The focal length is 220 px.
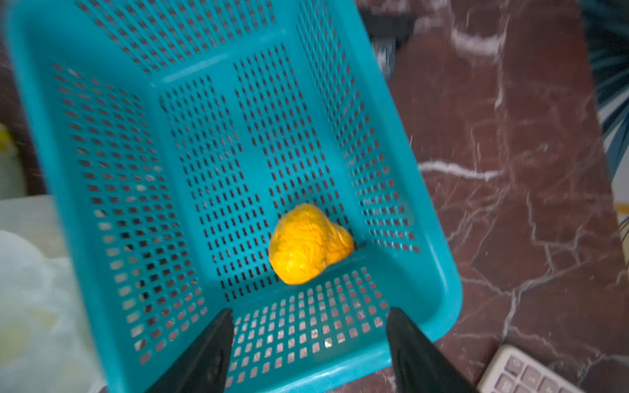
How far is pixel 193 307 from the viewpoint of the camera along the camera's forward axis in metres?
0.242

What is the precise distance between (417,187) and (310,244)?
10.0cm

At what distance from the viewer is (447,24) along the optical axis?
27.5 centimetres

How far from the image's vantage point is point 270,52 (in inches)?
10.84

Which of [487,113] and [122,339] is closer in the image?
[122,339]

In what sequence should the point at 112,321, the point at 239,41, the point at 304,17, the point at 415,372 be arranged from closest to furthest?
the point at 415,372 → the point at 112,321 → the point at 304,17 → the point at 239,41

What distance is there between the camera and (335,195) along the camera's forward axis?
0.265 metres

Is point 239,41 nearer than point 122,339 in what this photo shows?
No

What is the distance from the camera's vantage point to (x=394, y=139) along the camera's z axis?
0.163m

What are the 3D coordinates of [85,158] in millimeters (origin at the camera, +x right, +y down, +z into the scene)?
(-187, -28, 185)

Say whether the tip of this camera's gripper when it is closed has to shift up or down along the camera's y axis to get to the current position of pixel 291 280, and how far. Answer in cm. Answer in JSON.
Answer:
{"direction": "down", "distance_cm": 2.6}

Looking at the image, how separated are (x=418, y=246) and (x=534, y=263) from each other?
20.0cm

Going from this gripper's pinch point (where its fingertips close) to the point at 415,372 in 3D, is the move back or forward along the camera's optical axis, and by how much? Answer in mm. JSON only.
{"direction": "back", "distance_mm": 22}

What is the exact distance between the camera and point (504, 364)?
239 millimetres

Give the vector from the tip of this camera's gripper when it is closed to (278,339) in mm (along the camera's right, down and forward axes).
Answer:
(-28, 72, 105)

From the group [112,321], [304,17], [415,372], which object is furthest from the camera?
[304,17]

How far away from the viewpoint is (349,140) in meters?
0.226

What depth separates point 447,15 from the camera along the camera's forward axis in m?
0.275

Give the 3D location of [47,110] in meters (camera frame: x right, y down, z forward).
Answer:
(-0.203, -0.060, 0.171)

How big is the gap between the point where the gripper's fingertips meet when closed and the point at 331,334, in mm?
108

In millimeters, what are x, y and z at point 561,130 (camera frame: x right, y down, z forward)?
(303, -70, 265)

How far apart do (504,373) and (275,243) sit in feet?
0.919

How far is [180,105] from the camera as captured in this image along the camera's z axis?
0.911 ft

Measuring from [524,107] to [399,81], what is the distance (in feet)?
0.502

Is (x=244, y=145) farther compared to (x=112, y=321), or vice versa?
(x=244, y=145)

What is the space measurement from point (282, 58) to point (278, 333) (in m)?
0.286

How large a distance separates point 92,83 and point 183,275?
196 mm
